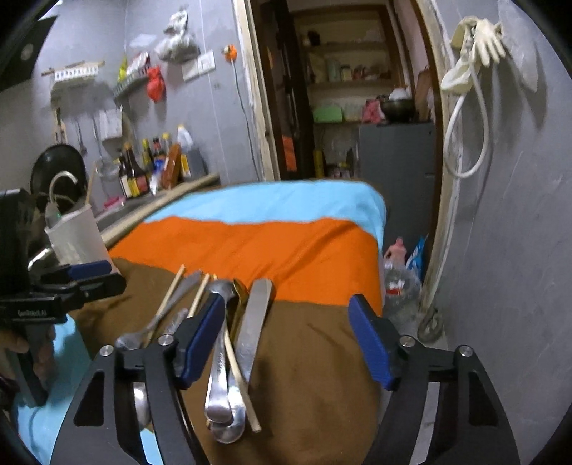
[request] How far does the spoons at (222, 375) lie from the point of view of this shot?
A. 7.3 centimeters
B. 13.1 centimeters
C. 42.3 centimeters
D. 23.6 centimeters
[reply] B
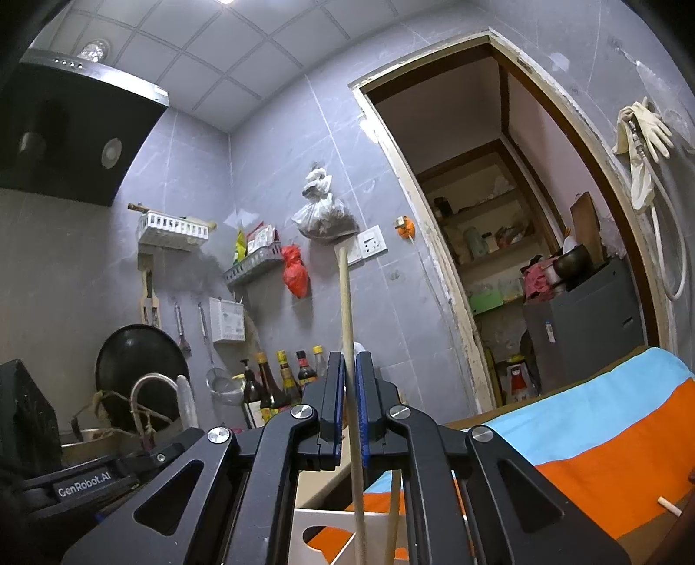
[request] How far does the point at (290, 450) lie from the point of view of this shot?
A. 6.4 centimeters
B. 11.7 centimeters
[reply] A
